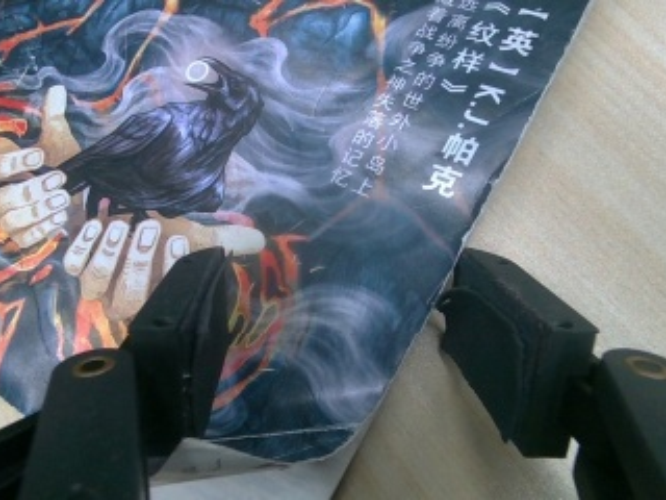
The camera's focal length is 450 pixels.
Give me the direct distance from the point at [598, 288] to the point at [317, 76]. Use millimetres. Just the number.
Answer: 82
distance camera the point at [500, 315]
Use millimetres. Just the number.
Answer: 77
How far away does the point at [103, 61] sit from the point where this was shot, in millimetres? Just the number.
Answer: 131
Find the distance between the point at [454, 146] and the point at [103, 61]. Use millimetres. Just the number.
Answer: 107
Tell me the distance between the camera and the point at [317, 76]. Use millimetres. Just the number.
Answer: 107
the depth at the point at [598, 288], in millimetres? Just the number.
Answer: 110
Between the point at [500, 315] and the point at [290, 184], how far is it, in millimetres? Just the number.
Answer: 50
how far away is the point at [454, 146] from the camera in this shot
Use millimetres. Just the number.
Answer: 95
